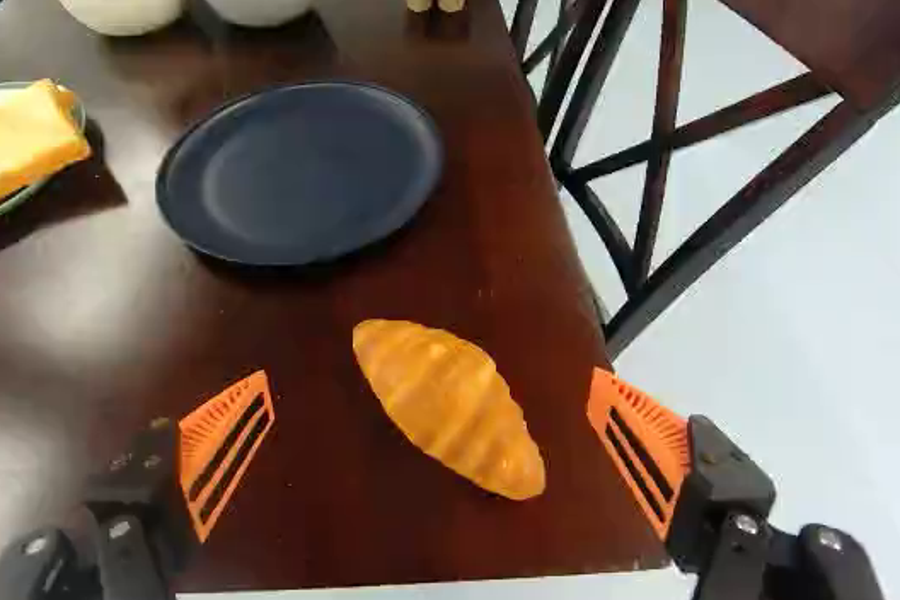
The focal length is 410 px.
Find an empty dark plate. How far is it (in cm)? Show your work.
Location: (302, 178)
Opposite edges: (155, 193), (443, 157)
Size in pixels = sqrt((443 - 155)**2 + (193 - 157)**2) = 290 px
Physical size ~ 25.4 cm
Depth = focal length * physical size / size in pixels = 410 * 25.4 / 290 = 35.9 cm
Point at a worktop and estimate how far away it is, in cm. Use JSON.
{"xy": [210, 300], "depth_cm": 30.7}
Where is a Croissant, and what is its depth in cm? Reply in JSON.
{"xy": [449, 406], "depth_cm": 21.7}
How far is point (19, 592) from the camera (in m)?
0.09
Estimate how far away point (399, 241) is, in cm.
33.8
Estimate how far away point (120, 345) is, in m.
0.29
